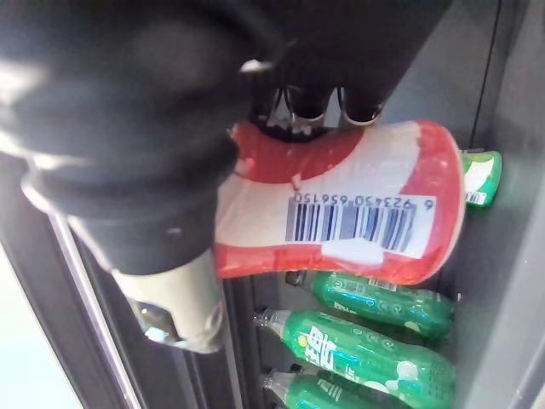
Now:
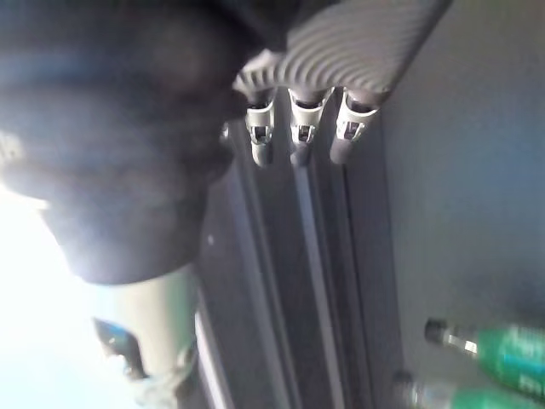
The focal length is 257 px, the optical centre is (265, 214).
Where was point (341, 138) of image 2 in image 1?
moved
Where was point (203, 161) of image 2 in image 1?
on the gripper
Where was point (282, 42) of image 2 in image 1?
on the gripper
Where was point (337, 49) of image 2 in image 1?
moved
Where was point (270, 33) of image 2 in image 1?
on the gripper
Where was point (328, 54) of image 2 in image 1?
moved
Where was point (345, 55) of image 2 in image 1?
moved
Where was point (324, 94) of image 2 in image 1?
on the gripper
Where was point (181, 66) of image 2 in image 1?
on the gripper
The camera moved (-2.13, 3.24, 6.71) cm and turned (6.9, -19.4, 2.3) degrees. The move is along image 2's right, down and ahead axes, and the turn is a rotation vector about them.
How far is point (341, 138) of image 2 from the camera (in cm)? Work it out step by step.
In image 1: it moved, so can't triangulate
Estimated depth ≈ 14.2 cm
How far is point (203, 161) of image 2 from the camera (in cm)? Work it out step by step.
In image 1: it moves with the camera, so can't triangulate
Estimated depth ≈ 5.7 cm
